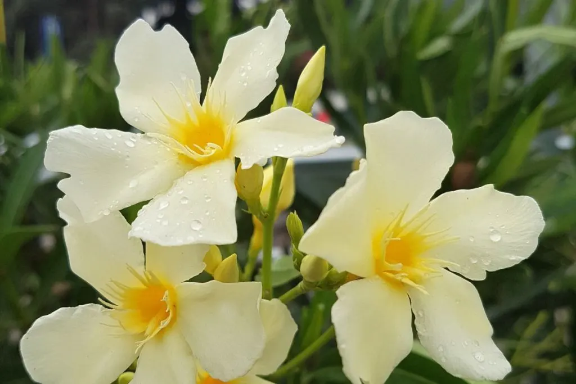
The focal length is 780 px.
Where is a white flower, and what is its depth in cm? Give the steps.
Pixel: (185, 135)
Edges: (72, 199), (277, 77)
Apparent span = √((277 − 72)² + (199 − 77)²) = 239 px
Actual span ≈ 4.2 cm
Distance = focal length × actual span ÷ apparent span = 780 × 4.2 ÷ 239 = 13.7 cm
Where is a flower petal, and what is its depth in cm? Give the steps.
Pixel: (110, 168)
Edges: (44, 161), (183, 174)
Apparent span = √((183 − 44)² + (174 − 161)²) = 140 px
Actual span ≈ 2.4 cm
Distance = focal length × actual span ÷ apparent span = 780 × 2.4 ÷ 140 = 13.4 cm
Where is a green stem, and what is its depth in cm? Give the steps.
Pixel: (270, 225)
Edges: (264, 297), (278, 157)
Apparent span = √((278 − 264)² + (297 − 157)²) = 141 px
Actual span ≈ 2.7 cm
Distance = focal length × actual span ÷ apparent span = 780 × 2.7 ÷ 141 = 14.9 cm
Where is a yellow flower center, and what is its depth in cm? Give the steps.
Pixel: (407, 249)
Edges: (383, 279), (433, 217)
Apparent span = √((433 − 383)² + (279 − 217)²) = 80 px
Actual span ≈ 1.4 cm
Distance = focal length × actual span ÷ apparent span = 780 × 1.4 ÷ 80 = 13.7 cm
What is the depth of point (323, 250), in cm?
12.6
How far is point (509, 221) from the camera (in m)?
0.14
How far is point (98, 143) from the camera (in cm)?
13.6
